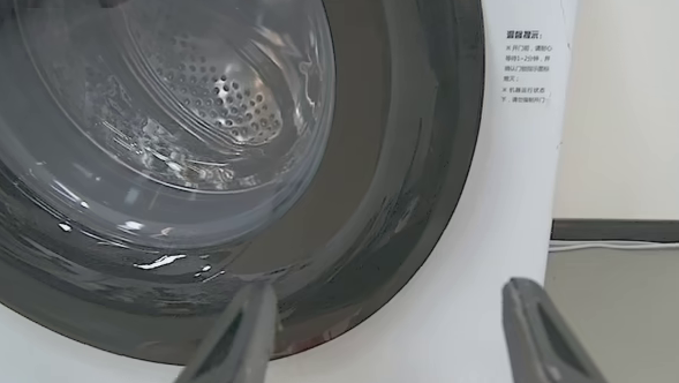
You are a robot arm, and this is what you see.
depth of the spot at pixel (363,148) - 355 mm
the spot at pixel (57,85) depth (from camera) - 459 mm
camera range to the spot at pixel (608,121) - 749 mm
depth offset the spot at pixel (648,230) relative to the spot at pixel (431,110) - 488 mm
depth of the spot at pixel (646,333) - 728 mm
the spot at pixel (38,118) camera range - 466 mm
est. distance the spot at pixel (38,118) to the spot at pixel (608,121) - 669 mm
direct distance the spot at pixel (646,333)–the spot at pixel (648,230) - 172 mm
